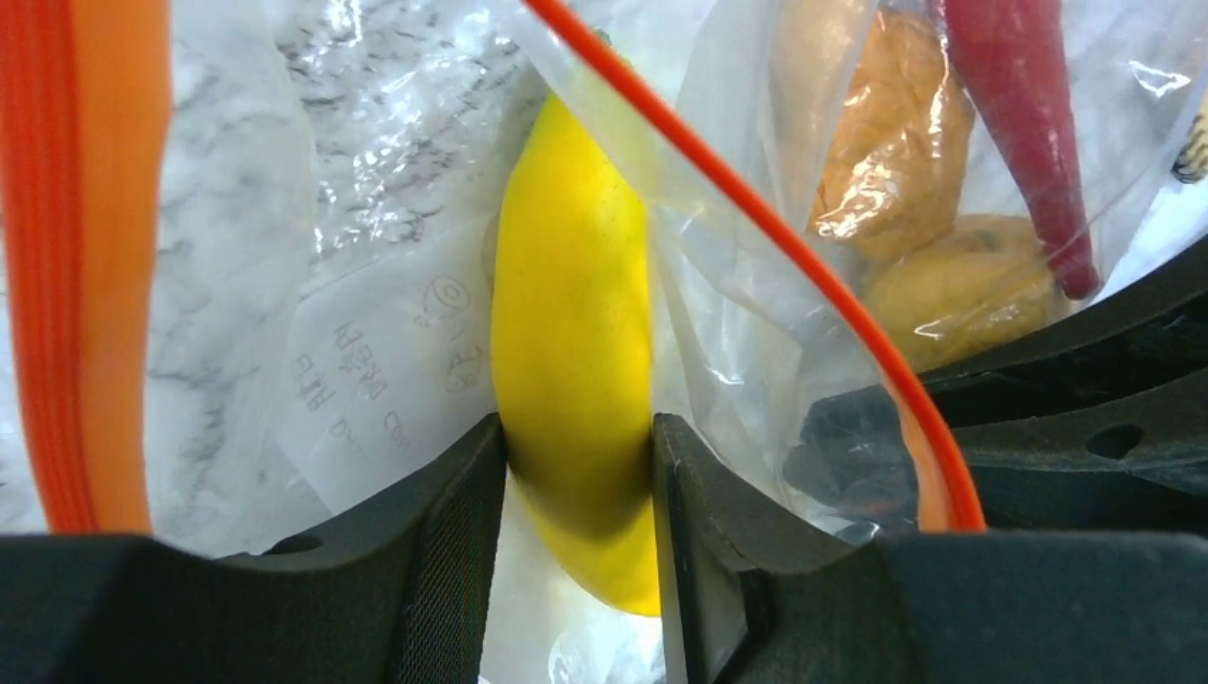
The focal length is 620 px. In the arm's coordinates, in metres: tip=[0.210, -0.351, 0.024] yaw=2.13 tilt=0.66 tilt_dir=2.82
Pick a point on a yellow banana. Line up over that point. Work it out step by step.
Yellow banana: pixel (570, 328)
Going straight down, the gripper lands at: (579, 426)
Error right in the image ≈ -0.007 m
Error up in the image ≈ 0.032 m
Image right, in the arm's axes = (cos(yaw), sin(yaw)) = (cos(2.13), sin(2.13)) = (-0.531, 0.848)
Image up, in the arm's axes = (-sin(yaw), cos(yaw)) = (-0.848, -0.531)
Move = error right × image right + error up × image up = -0.007 × (-0.531, 0.848) + 0.032 × (-0.848, -0.531) = (-0.023, -0.023) m
Target = tip + move = (0.210, -0.351) + (-0.023, -0.023) = (0.187, -0.374) m
Distance to move = √((-0.023)² + (-0.023)²) = 0.033 m
Lined up before the move (within 0.02 m)? 0.033 ≥ 0.02, so no
